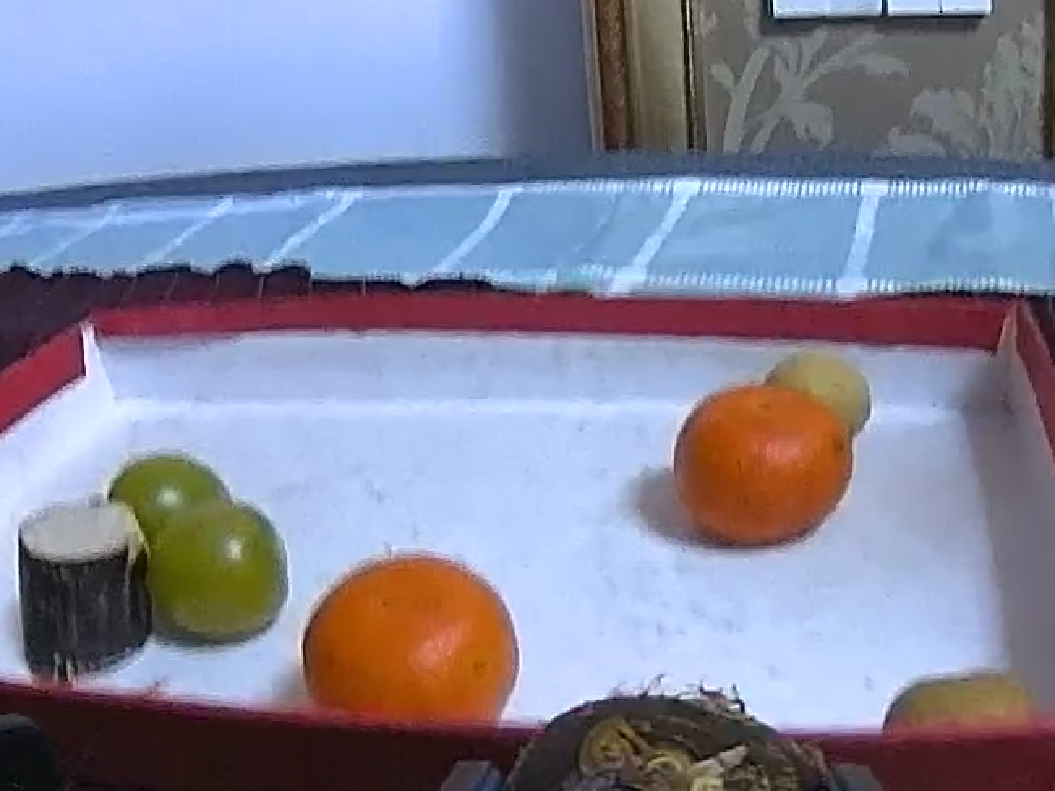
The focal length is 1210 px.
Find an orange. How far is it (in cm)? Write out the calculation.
Pixel: (407, 634)
Opposite edges: (303, 637), (514, 637)
Span in pixels = 514 - 303 = 211 px
Real span: about 4.2 cm
Distance from the camera = focal length * real span / span in pixels = 1210 * 4.2 / 211 = 24.1 cm
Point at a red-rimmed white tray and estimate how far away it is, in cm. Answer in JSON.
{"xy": [488, 430], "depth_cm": 36.7}
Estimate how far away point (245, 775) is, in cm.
22.1
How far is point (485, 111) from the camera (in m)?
0.965
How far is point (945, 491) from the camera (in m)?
0.318
